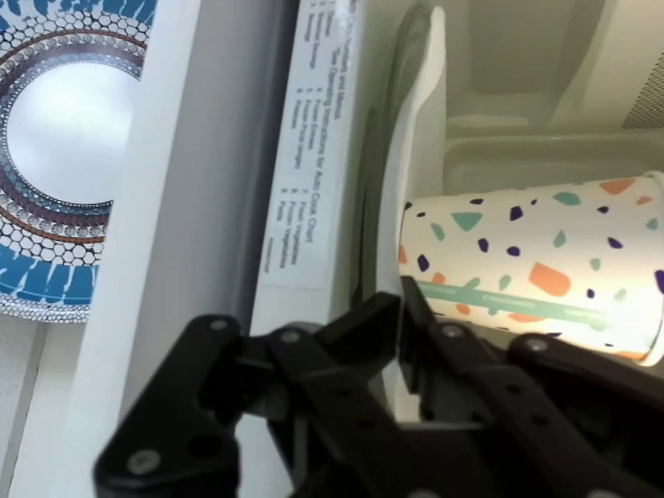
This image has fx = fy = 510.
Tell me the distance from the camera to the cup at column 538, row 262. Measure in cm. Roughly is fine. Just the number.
23
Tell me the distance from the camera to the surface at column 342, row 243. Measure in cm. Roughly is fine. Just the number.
20
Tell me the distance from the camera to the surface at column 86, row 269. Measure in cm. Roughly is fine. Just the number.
53
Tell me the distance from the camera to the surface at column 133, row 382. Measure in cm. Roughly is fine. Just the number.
15
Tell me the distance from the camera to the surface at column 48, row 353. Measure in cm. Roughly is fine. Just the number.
62
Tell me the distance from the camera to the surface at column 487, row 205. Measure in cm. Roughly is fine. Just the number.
25
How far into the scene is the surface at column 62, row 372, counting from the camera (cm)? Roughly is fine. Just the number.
61
